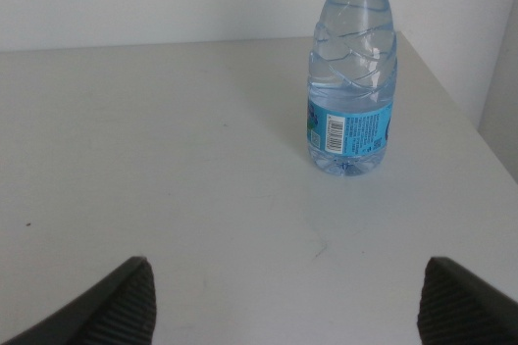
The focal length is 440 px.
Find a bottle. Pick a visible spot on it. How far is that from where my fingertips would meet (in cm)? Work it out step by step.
Where the fingertips would meet: at (290, 286), depth ~ 11.9 cm
Bottle: at (351, 79), depth ~ 31.3 cm
Ahead = object depth - fingertip depth = 31.3 - 11.9 = 19.4 cm
Right of the fingertips ~ 5.4 cm
Down from the fingertips ~ -9.4 cm
Straight-line distance = sqrt(ahead**2 + right**2 + down**2) = sqrt(19.4**2 + 5.4**2 + (-9.4)**2) = 22.2 cm
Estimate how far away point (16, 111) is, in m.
0.468
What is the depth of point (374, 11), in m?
0.299
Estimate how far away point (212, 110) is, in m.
0.462
